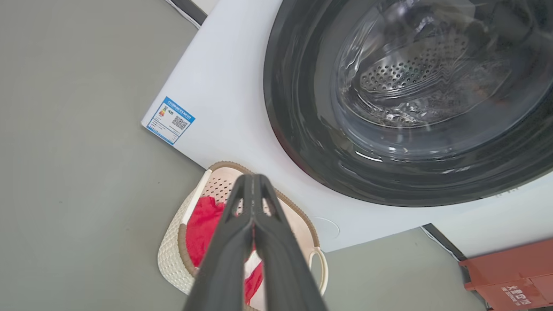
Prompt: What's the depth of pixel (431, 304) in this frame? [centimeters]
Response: 97.7

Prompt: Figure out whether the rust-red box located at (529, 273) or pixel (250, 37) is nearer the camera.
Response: pixel (250, 37)

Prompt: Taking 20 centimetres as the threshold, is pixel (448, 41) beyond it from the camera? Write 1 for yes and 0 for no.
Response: 1

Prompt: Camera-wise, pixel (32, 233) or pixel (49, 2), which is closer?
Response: pixel (32, 233)

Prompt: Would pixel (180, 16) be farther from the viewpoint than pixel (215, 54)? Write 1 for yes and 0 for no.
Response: 1

